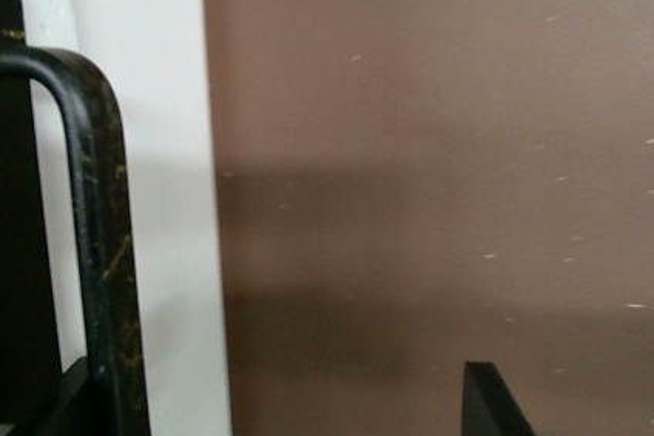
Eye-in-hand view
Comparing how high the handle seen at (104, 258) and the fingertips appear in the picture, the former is higher.
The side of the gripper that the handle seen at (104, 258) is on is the left.
